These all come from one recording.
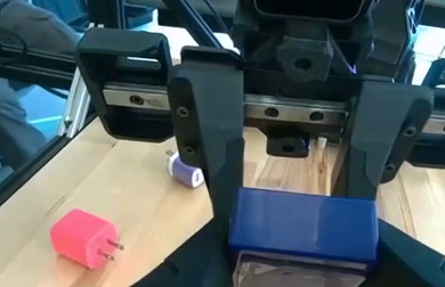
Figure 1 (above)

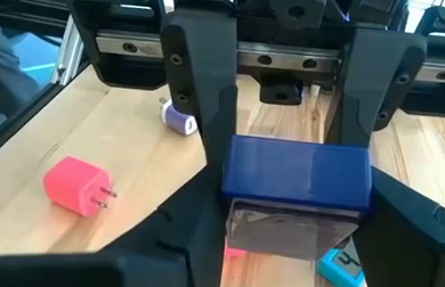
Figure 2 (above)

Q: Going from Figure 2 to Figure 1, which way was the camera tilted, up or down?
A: up
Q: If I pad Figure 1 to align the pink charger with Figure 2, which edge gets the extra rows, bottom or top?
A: bottom
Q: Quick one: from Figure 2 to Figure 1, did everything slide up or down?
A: down
